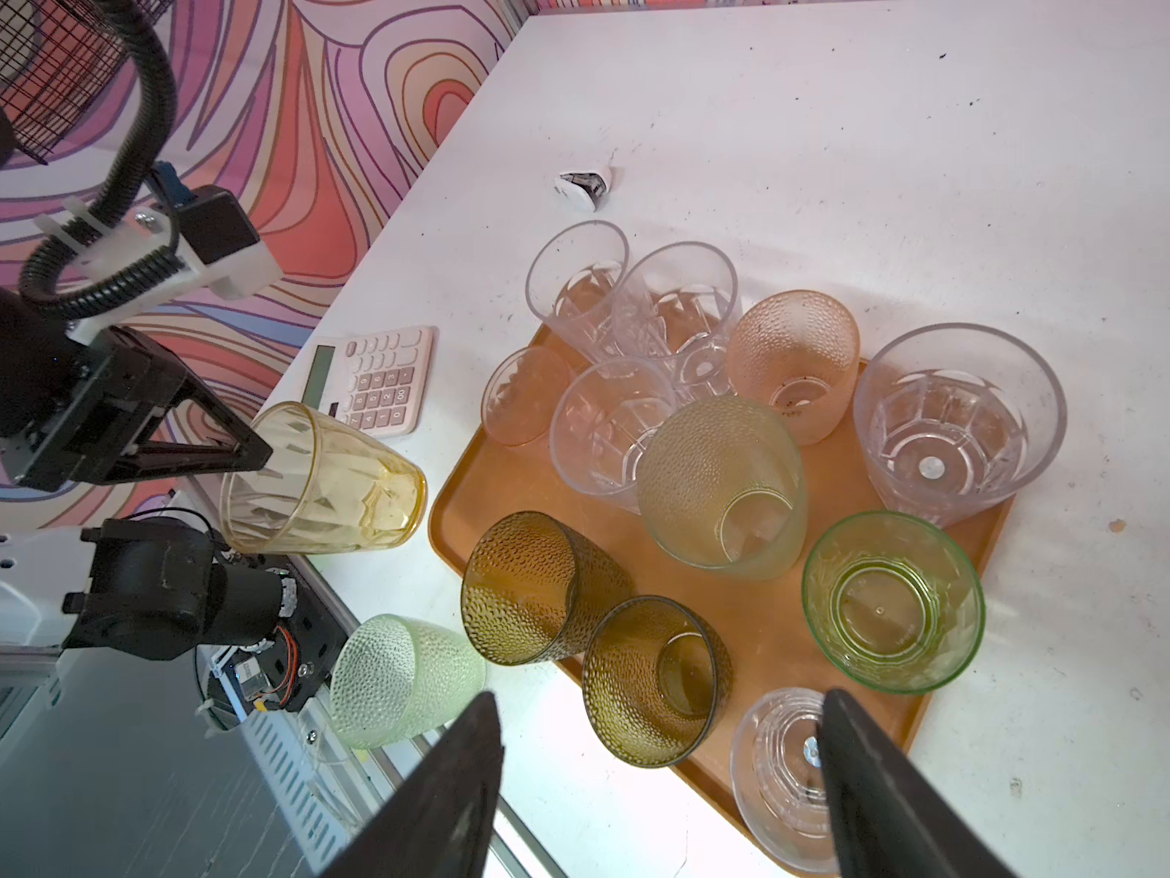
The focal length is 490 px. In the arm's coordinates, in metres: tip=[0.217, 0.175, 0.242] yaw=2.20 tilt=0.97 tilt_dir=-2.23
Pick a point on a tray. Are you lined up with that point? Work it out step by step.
Tray: at (497, 483)
Going straight down, the gripper lands at: (772, 697)
Offset right in the image ≈ -0.225 m
Offset up in the image ≈ 0.154 m
Image right, in the arm's axes = (cos(yaw), sin(yaw)) = (cos(2.20), sin(2.20)) = (-0.589, 0.808)
Image up, in the arm's axes = (-sin(yaw), cos(yaw)) = (-0.808, -0.589)
Move = offset right × image right + offset up × image up = -0.225 × (-0.589, 0.808) + 0.154 × (-0.808, -0.589) = (0.008, -0.273) m
New position = tip + move = (0.217, 0.175) + (0.008, -0.273) = (0.225, -0.098) m
Distance to move = √(0.008² + (-0.273)²) = 0.273 m
Lined up (within 0.02 m)? 0.273 ≥ 0.02, so no
